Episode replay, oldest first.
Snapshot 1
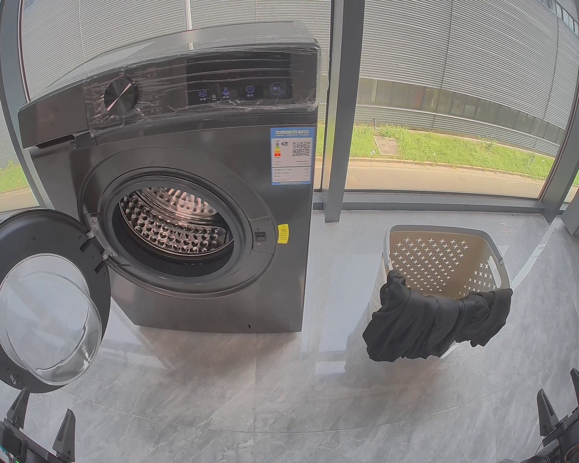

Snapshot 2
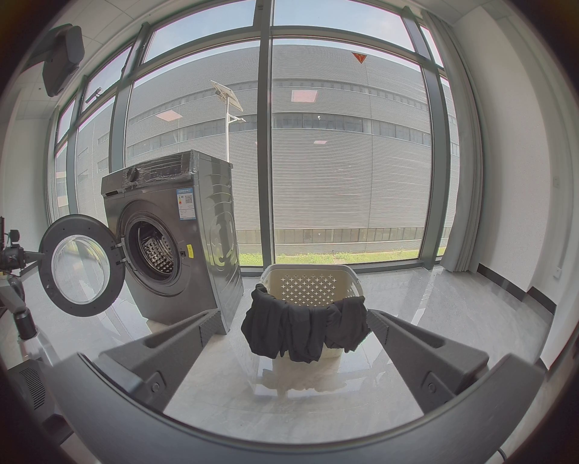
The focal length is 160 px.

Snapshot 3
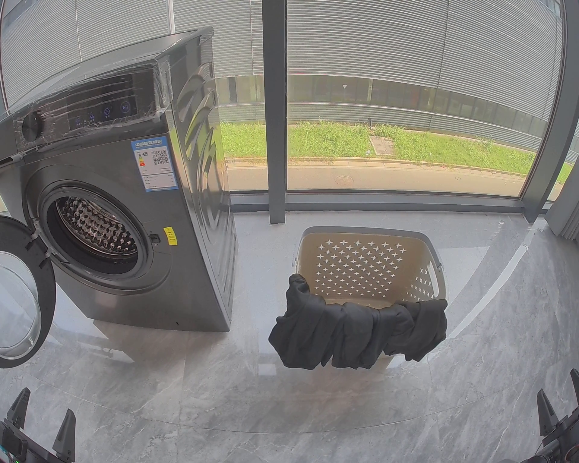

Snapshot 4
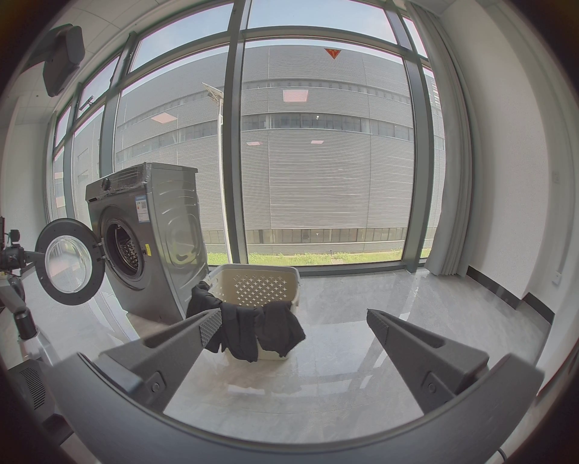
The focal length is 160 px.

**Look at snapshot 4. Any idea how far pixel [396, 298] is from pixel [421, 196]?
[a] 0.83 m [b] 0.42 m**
a

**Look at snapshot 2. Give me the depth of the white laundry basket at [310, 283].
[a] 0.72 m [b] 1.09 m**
a

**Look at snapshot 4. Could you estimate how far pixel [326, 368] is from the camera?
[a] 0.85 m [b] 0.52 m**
b

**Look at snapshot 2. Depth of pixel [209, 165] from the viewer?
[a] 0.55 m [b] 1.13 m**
a

